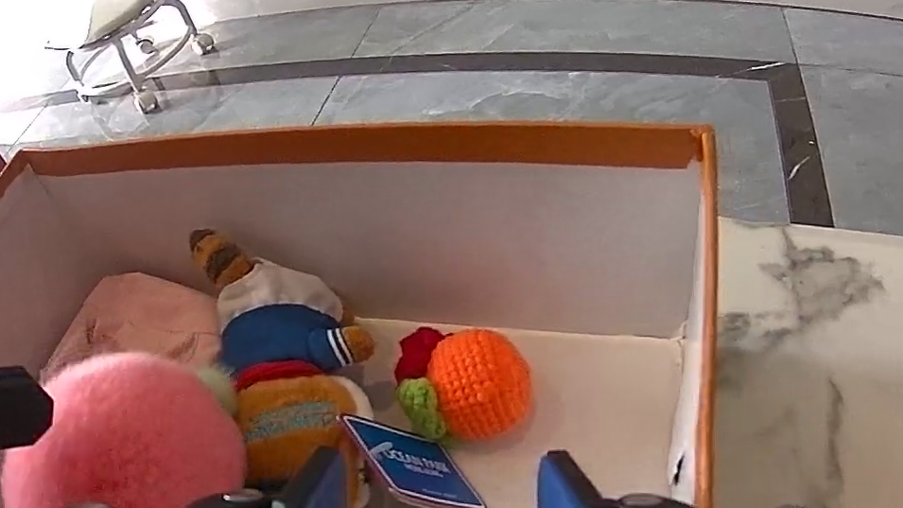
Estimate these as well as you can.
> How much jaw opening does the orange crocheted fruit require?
3.5 cm
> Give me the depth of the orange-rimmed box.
It's roughly 25.2 cm from the lens.
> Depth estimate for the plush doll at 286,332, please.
26.1 cm, roughly.
